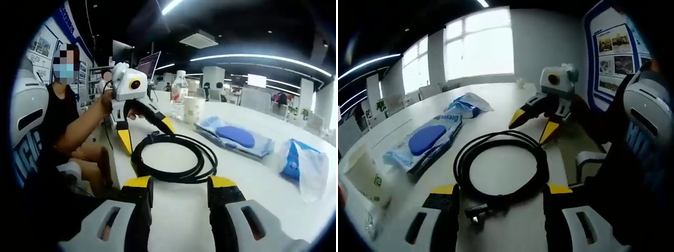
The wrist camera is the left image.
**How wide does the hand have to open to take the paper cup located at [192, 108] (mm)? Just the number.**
59

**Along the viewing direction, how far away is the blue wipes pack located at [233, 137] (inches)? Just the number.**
9.6

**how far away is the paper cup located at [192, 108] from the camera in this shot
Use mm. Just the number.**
340

